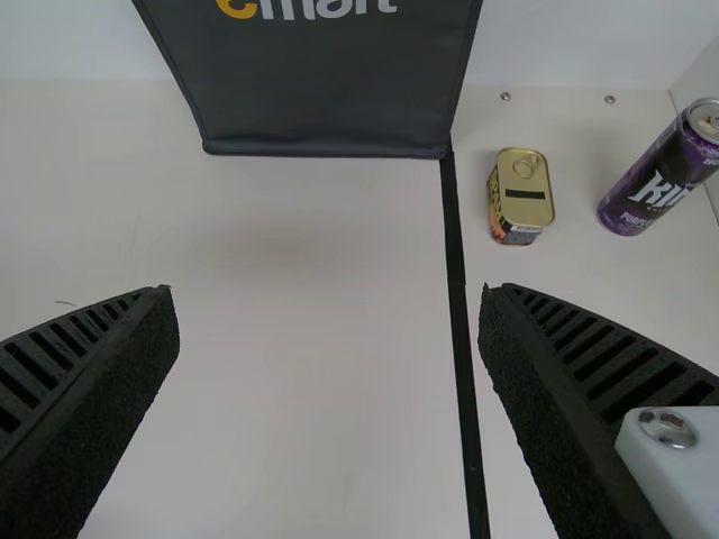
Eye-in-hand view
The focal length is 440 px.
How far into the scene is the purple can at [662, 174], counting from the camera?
16.2 inches

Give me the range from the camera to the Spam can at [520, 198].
18.4 inches

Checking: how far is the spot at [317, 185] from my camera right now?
20.7 inches

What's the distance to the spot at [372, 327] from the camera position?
17.8 inches

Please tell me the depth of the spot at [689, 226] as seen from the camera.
20.2 inches

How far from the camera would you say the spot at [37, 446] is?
2.5 inches

